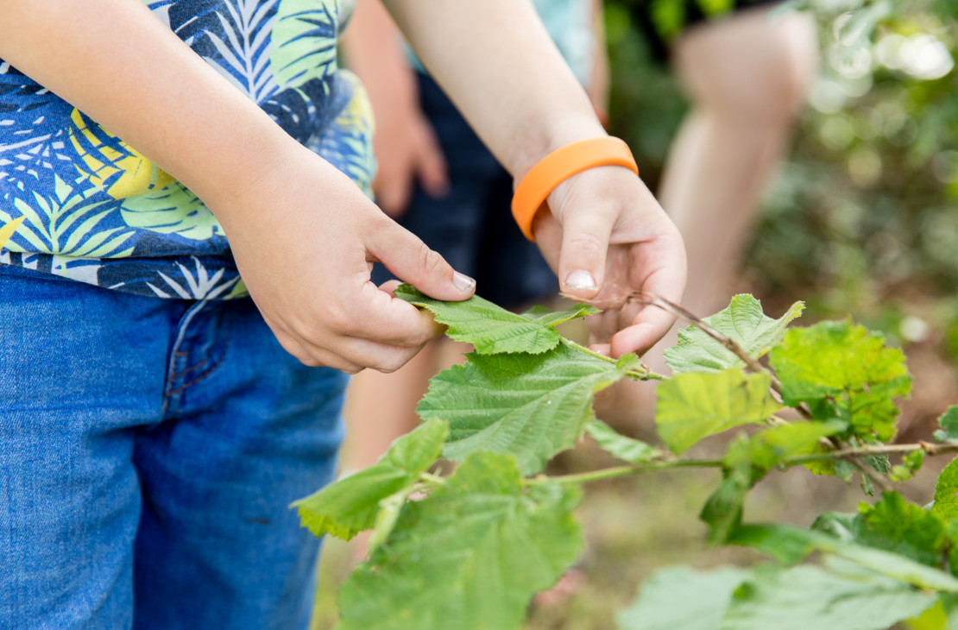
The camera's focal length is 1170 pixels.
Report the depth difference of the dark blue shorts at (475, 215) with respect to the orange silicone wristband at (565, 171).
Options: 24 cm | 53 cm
53 cm
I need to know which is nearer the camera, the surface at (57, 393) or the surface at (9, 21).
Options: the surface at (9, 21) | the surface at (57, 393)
the surface at (9, 21)
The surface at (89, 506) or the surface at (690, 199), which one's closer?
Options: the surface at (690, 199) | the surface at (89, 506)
the surface at (89, 506)
